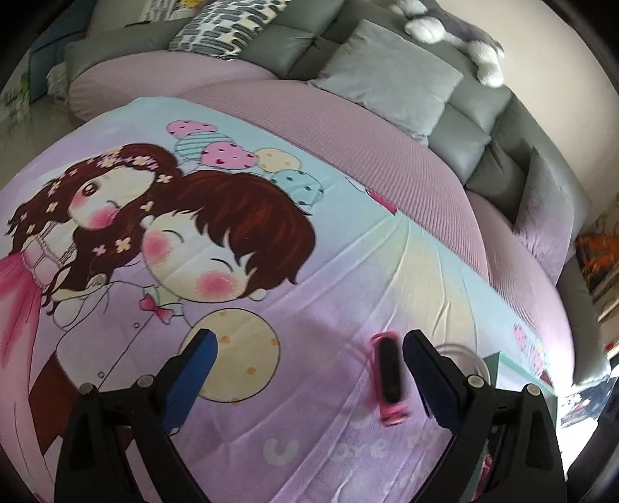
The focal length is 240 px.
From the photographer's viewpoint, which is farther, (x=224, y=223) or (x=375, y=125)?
(x=375, y=125)

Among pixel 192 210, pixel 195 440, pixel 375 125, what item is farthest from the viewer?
pixel 375 125

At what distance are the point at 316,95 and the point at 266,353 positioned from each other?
0.611 metres

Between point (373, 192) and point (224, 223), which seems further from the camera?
point (373, 192)

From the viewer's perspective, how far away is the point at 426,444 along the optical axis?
13.9 centimetres

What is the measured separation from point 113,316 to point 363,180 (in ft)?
1.124

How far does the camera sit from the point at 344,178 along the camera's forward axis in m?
0.295

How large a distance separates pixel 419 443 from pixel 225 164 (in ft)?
1.047

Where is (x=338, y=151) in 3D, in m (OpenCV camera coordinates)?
(0.049, -0.188, 0.353)

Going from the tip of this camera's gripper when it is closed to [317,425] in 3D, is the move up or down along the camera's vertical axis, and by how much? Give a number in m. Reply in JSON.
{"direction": "down", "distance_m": 0.068}

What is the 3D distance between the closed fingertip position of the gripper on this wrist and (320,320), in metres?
0.041

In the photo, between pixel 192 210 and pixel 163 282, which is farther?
pixel 192 210

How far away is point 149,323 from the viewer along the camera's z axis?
0.124 m

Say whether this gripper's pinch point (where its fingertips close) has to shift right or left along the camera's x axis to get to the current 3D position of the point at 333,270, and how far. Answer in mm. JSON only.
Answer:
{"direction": "right", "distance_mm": 21}

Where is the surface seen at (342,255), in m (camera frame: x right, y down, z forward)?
(0.031, -0.010, 0.211)

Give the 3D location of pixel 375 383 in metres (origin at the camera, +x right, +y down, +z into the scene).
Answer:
(0.050, 0.088, 0.158)

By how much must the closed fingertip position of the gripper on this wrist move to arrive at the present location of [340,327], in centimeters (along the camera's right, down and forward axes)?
(2.4, 1.0, 4.2)

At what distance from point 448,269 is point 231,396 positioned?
0.928 ft

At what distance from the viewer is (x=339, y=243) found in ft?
0.714

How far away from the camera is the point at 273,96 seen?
41.5 cm

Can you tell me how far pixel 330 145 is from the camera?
13.96 inches

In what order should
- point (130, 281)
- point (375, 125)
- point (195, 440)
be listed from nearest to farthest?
point (195, 440)
point (130, 281)
point (375, 125)

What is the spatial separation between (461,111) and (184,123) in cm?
90.9

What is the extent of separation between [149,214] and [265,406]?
16.8 cm

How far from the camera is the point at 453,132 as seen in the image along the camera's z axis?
62.3 cm

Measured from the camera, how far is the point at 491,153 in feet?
2.080

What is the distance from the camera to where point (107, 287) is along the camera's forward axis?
12.0 centimetres
